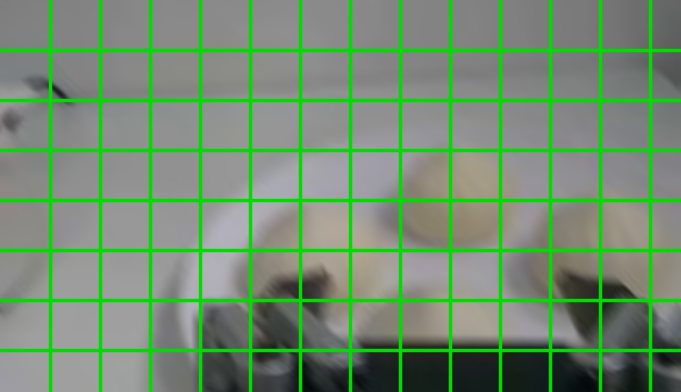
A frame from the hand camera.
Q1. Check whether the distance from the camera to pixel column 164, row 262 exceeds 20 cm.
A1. yes

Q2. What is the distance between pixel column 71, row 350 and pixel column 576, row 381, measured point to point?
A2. 32.8 cm

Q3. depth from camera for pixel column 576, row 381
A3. 14.7 cm

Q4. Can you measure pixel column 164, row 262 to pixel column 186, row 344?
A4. 9.9 cm

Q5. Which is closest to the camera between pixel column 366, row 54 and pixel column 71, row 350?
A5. pixel column 71, row 350

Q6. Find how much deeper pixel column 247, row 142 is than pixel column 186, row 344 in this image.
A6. 24.4 cm

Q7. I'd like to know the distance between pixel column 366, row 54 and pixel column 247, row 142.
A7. 15.4 cm

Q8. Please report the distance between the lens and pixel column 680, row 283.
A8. 36.3 cm

